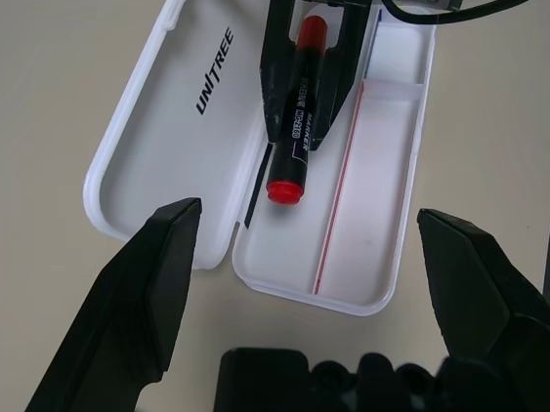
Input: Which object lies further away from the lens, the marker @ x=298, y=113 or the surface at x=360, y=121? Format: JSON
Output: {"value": "surface at x=360, y=121"}
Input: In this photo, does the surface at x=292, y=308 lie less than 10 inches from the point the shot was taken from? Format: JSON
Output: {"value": true}
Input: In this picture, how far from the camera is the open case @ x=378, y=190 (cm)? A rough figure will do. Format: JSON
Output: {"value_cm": 22}
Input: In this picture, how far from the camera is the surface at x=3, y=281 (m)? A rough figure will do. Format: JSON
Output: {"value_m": 0.24}
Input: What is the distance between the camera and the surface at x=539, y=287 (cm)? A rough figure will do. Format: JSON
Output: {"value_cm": 18}
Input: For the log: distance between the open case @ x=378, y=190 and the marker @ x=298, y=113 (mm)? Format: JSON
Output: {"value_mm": 63}
